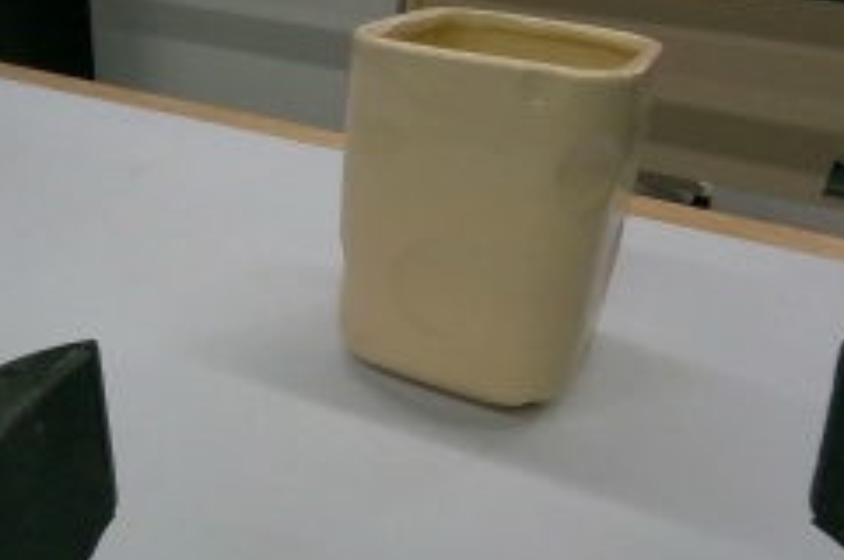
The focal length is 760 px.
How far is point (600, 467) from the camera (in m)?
0.23
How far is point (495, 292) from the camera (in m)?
0.22
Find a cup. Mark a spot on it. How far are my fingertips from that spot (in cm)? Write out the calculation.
Where the fingertips would meet: at (454, 365), depth: about 11.2 cm
Cup: at (495, 96), depth: about 19.7 cm
Forward = object depth - fingertip depth = 19.7 - 11.2 = 8.5 cm
Right of the fingertips: about 1.7 cm
Down from the fingertips: about -6.5 cm
Straight-line distance = sqrt(forward^2 + right^2 + down^2) = sqrt(8.5^2 + 1.7^2 + (-6.5)^2) = 10.8 cm
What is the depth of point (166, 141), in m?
0.46
